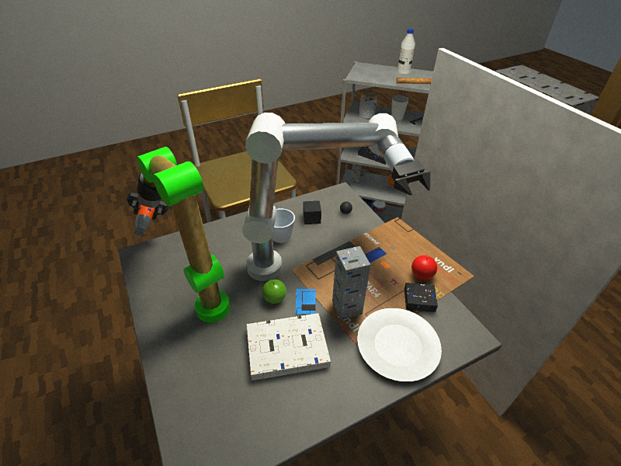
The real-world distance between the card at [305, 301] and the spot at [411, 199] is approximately 0.85 meters.
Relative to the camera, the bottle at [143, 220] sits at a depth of 1.18 meters.
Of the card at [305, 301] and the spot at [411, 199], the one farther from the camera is the spot at [411, 199].
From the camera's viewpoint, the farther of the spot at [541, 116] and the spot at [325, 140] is the spot at [541, 116].
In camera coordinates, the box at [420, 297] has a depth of 1.06 meters.
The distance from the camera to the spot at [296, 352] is 0.94 meters.
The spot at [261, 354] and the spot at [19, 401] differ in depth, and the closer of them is the spot at [261, 354].
